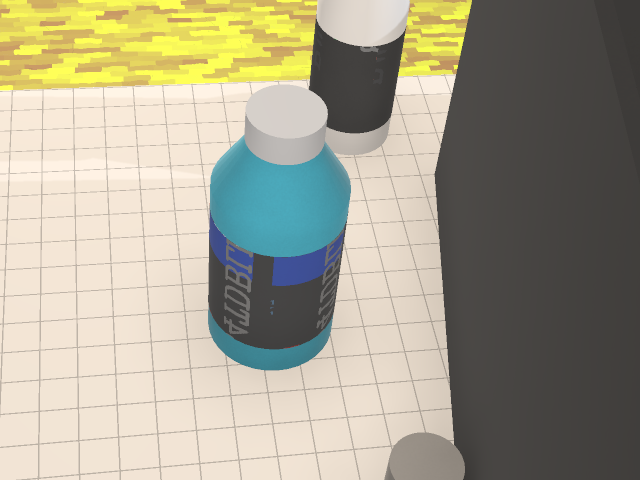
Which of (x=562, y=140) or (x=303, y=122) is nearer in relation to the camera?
(x=562, y=140)

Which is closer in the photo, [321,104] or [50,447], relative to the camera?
[321,104]

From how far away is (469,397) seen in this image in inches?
17.22

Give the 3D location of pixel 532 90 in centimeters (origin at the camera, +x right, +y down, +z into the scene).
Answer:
(6.9, -4.8, 36.6)

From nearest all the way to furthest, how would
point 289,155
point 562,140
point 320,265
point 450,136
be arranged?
point 562,140
point 289,155
point 320,265
point 450,136

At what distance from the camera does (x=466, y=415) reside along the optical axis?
44.1 cm

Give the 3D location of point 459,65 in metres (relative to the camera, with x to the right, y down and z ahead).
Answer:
(0.064, -0.080, 0.518)

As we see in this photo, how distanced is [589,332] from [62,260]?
29.5 centimetres

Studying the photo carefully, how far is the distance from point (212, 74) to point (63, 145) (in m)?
1.087

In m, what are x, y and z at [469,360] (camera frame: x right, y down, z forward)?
(0.059, 0.047, 0.443)

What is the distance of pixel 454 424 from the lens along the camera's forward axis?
1.529 ft

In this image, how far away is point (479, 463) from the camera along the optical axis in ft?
1.343

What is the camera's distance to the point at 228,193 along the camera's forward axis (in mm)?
423

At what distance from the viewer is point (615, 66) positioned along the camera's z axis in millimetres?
282

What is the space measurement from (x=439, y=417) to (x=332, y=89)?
0.172 meters

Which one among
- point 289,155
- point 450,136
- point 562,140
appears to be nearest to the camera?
point 562,140

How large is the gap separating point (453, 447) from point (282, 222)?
106 millimetres

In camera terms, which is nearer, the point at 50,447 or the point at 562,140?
the point at 562,140

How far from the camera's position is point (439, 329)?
50.4 centimetres

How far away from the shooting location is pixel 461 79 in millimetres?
509

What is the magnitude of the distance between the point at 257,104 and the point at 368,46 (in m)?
0.130

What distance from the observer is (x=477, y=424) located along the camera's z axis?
41.8 cm

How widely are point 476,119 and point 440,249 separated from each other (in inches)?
3.54
